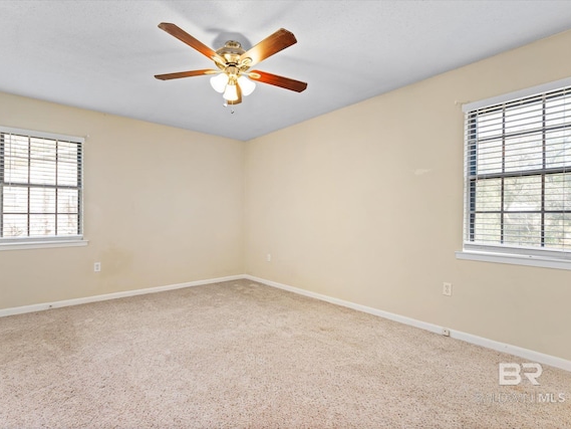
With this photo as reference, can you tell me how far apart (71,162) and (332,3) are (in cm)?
356

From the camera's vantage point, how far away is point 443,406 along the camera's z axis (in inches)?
73.1

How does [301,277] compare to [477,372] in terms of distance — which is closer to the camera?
[477,372]

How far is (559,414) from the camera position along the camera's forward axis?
5.93ft

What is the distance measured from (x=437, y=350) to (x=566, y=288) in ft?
3.38

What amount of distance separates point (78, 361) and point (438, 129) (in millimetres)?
3676

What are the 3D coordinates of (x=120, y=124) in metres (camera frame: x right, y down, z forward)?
(-2.24, -1.23, 4.16)

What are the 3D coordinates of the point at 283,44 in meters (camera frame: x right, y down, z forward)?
(-0.01, -1.05, 1.92)

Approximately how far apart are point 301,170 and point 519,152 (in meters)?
2.54

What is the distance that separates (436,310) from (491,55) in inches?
91.1

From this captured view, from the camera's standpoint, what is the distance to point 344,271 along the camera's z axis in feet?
12.7

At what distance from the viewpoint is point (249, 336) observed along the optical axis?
9.48 ft

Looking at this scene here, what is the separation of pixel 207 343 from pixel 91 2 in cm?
265

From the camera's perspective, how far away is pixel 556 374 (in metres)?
2.25

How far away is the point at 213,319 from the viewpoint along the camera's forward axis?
3.32 meters

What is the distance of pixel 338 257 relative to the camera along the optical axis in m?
3.96

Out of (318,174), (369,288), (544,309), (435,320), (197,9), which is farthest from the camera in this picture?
(318,174)

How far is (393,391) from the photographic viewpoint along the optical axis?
200 cm

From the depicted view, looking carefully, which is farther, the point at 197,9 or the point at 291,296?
the point at 291,296

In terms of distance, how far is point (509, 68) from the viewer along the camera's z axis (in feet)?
8.54

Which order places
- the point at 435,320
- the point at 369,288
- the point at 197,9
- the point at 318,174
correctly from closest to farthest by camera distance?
1. the point at 197,9
2. the point at 435,320
3. the point at 369,288
4. the point at 318,174

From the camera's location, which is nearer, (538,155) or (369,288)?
(538,155)

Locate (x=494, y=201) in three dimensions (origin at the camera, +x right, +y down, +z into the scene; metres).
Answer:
(1.81, -0.11, 2.74)
